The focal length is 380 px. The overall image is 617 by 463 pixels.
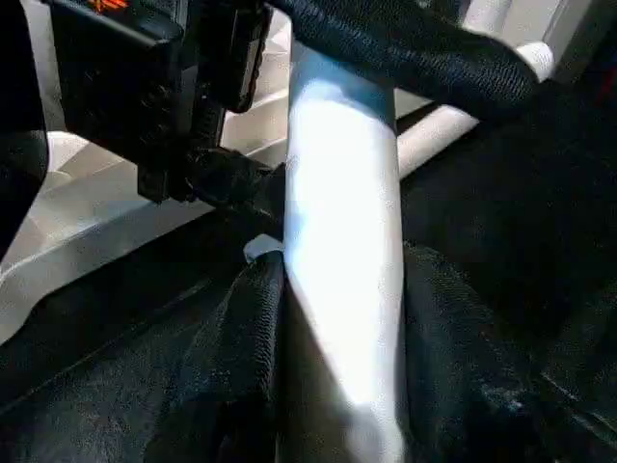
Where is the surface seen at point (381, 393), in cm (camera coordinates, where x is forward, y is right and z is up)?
(8.6, 1.7, -3.7)

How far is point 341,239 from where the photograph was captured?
0.096 m

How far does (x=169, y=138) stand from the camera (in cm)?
14.6

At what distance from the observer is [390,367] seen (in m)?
0.089

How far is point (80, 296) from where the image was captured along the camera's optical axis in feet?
0.730

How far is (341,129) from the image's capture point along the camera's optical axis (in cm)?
10.6

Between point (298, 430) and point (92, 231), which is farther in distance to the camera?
point (92, 231)

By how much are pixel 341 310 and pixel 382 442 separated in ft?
0.099

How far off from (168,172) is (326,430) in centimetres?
11.8

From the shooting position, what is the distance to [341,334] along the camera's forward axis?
3.42 inches

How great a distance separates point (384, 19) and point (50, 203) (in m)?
0.233

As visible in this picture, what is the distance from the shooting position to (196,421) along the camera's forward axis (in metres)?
0.060

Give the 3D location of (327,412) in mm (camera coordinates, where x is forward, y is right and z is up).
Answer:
(86, 4, -41)

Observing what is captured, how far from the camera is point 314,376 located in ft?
0.294

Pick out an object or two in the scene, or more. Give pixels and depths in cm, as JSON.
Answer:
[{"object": "leg", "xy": [342, 241], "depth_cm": 9.6}]

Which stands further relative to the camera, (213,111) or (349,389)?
(213,111)
